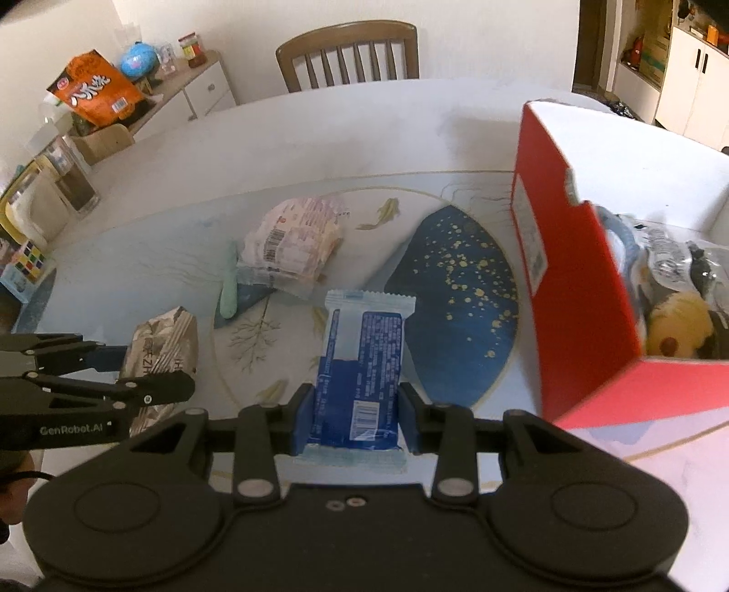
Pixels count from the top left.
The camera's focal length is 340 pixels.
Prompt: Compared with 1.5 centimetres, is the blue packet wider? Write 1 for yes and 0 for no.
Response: 1

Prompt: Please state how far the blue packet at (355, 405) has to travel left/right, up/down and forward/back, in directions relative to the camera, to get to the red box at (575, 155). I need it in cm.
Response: Right by 18.4 centimetres, up by 17.1 centimetres, forward by 8.0 centimetres

